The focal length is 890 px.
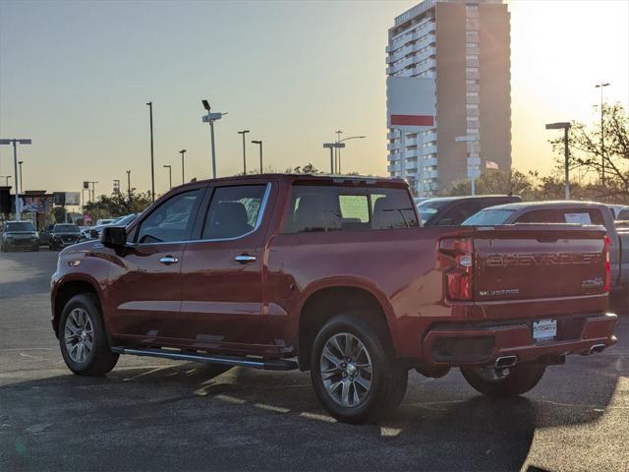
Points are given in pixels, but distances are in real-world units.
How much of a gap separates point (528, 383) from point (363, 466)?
8.65ft

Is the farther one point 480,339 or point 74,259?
point 74,259

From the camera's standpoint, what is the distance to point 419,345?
630 cm

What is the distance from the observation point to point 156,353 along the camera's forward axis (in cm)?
824

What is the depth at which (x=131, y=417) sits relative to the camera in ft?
22.9

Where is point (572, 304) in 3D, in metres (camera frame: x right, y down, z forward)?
(1.97, 0.52, 6.78)

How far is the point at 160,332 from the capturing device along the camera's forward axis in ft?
27.1

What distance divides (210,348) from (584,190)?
41126 millimetres

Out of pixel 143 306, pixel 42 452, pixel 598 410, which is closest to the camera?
pixel 42 452

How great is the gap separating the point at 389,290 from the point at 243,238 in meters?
1.63

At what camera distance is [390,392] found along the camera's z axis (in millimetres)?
6500

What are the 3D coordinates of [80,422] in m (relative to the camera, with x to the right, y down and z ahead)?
(-1.79, 1.42, 6.77)

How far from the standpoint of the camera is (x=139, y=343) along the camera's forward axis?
8.54m

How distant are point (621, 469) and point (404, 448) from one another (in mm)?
1373

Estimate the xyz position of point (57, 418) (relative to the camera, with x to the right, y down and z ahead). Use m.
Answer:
(-2.00, 1.42, 6.92)

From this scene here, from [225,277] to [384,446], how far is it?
89.5 inches

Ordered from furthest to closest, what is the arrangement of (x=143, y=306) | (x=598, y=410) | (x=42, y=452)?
(x=143, y=306) → (x=598, y=410) → (x=42, y=452)

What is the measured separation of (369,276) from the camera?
6.52 m

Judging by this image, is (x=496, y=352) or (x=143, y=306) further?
(x=143, y=306)

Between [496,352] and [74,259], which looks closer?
[496,352]

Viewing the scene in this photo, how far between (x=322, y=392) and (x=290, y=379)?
1933mm

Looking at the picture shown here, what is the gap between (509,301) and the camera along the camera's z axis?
20.7ft

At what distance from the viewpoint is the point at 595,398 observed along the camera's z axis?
7438mm
